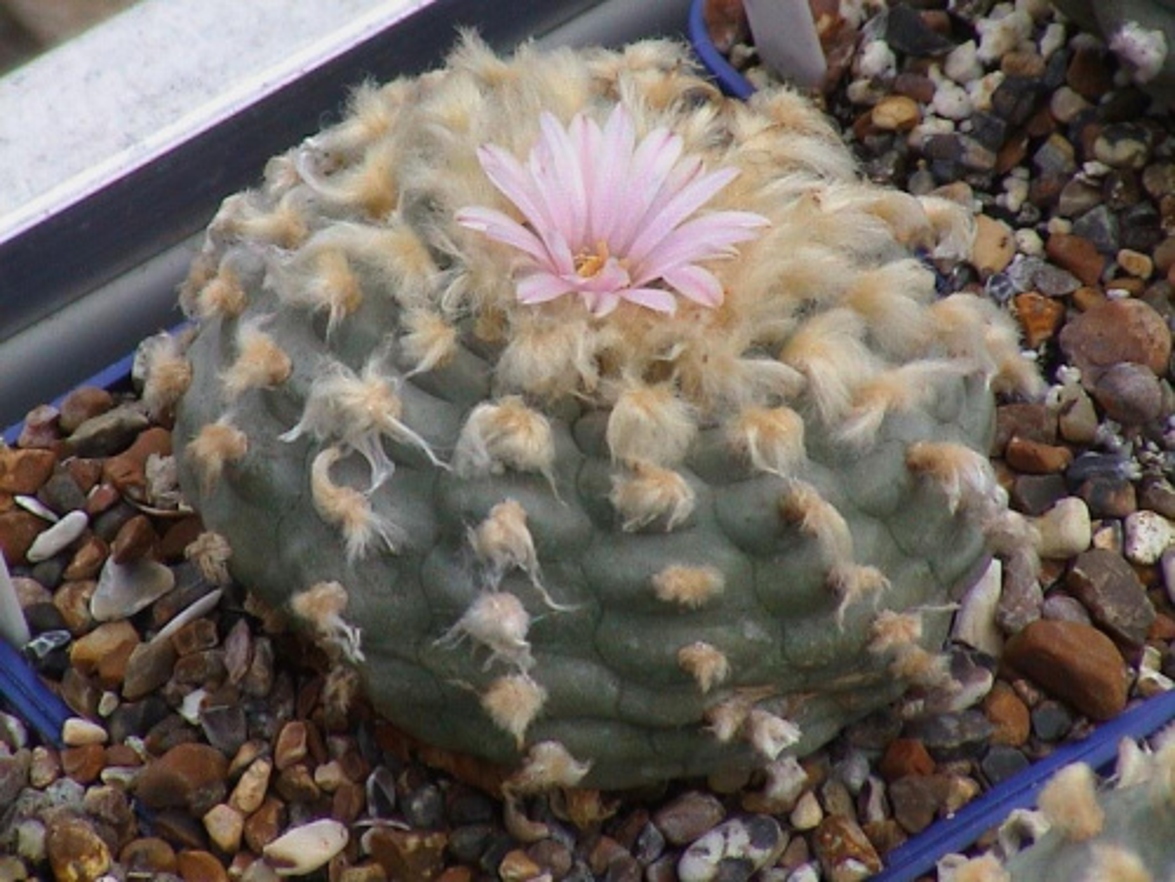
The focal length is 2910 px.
Weighing the peyote cactus at pixel (598, 412) against the white pebble at pixel (981, 612) for camera distance, the nearer is the peyote cactus.
Weighing the pink petal at pixel (609, 175) against the surface at (1035, 74) for camera distance, the nearer is the pink petal at pixel (609, 175).
Weighing the pink flower at pixel (612, 217) against the surface at (1105, 570) for camera distance, the nearer is the pink flower at pixel (612, 217).
The distance from the camera to the brown pebble at pixel (1070, 664) is 32.1 cm.
The surface at (69, 452) sits 35.7 cm from the camera.
Along the camera's viewing axis, the surface at (969, 673) is 32.3 cm out.
